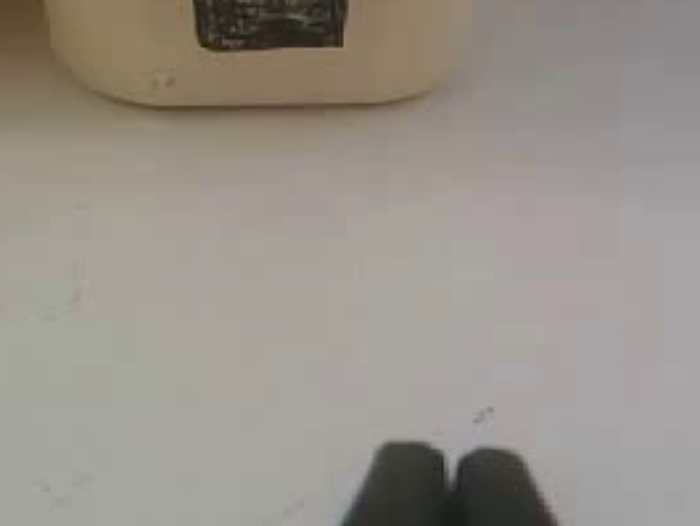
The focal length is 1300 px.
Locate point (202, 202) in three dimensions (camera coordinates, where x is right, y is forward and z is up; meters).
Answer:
(-0.049, 0.440, 0.021)

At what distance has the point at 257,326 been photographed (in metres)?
0.39

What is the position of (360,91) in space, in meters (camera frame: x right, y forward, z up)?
(0.004, 0.491, 0.065)

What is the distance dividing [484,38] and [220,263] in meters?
0.18

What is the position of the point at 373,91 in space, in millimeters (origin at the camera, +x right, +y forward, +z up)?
(9, 492, 65)

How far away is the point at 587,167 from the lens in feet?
1.52

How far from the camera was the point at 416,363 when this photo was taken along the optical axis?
38.4 cm

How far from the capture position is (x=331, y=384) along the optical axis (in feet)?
1.22

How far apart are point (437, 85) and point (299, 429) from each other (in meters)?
0.20

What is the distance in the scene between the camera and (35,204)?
1.435ft

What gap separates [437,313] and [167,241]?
0.300 ft

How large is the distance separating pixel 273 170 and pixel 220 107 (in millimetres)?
46

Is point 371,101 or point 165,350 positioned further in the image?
point 371,101

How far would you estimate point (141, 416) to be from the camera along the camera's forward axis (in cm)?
36.6

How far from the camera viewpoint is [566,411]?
1.206ft

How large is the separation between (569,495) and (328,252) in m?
0.33

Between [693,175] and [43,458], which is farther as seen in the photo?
[693,175]

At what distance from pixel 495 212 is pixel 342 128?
7.5 cm

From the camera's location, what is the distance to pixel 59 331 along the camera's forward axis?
0.39 m

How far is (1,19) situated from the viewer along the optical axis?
544 millimetres
